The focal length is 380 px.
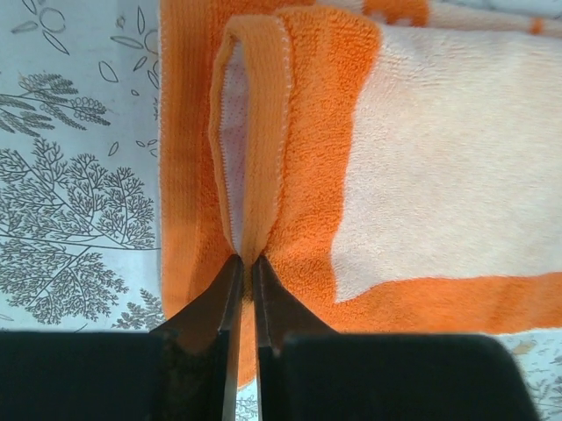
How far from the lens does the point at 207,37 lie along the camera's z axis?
0.447ft

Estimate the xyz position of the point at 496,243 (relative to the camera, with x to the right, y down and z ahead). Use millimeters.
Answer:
(117, 18, 213)

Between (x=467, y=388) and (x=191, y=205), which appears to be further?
(x=191, y=205)

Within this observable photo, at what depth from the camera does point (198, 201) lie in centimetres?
16.0

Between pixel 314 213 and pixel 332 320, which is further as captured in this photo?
pixel 332 320

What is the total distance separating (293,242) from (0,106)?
0.131m

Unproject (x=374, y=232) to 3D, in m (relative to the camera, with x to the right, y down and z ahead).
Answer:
(0.045, 0.011, 0.189)

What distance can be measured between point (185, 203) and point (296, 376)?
0.133 meters

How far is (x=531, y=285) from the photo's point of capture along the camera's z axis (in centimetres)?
23.9

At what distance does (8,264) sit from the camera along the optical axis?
175 mm

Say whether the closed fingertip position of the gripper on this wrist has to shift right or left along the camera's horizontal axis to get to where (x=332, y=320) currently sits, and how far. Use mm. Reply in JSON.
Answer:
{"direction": "right", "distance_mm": 40}

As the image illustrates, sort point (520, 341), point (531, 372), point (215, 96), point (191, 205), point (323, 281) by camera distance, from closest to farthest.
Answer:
point (215, 96) → point (191, 205) → point (323, 281) → point (520, 341) → point (531, 372)

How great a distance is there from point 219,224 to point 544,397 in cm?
38.8

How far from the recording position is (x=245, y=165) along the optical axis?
144 mm

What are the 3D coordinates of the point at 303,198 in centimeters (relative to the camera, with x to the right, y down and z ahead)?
(0.9, -0.5, 16.2)

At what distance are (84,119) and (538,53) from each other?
19.3 cm

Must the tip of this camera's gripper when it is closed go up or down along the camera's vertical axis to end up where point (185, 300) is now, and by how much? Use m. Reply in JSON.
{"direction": "down", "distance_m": 0.023}

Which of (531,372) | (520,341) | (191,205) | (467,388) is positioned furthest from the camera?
(531,372)

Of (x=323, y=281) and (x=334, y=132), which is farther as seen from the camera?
(x=323, y=281)

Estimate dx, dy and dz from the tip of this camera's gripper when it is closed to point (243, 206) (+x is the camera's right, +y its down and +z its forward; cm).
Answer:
(-0.2, -2.2, 0.0)

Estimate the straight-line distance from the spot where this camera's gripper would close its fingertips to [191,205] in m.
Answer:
0.037

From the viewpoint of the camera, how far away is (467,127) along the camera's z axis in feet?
0.575

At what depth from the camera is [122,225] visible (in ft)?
0.585

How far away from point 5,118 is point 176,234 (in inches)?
3.24

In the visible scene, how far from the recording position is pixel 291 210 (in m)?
0.162

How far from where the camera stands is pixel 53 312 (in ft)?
0.641

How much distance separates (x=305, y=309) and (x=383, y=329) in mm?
144
